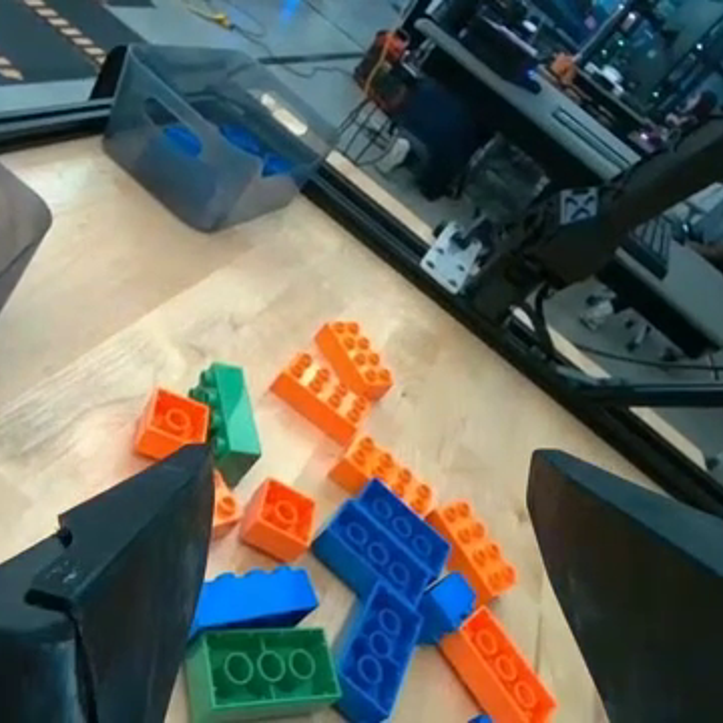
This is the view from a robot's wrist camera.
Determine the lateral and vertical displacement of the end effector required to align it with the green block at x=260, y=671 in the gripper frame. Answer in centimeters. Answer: 3.3 cm left and 16.1 cm down
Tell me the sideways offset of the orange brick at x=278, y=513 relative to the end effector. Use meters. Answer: 0.029 m left
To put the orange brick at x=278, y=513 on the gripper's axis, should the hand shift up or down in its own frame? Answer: down
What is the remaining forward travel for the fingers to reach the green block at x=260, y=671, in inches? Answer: ~4.7 in
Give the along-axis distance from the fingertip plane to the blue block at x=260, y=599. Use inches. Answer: ~5.5 in
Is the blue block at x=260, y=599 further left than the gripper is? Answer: yes
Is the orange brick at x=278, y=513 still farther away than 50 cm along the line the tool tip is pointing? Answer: no
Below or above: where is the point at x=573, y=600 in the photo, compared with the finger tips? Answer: below
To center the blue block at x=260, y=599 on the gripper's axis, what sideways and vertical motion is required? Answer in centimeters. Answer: 3.4 cm left and 14.0 cm down
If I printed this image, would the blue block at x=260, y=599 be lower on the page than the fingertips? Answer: yes
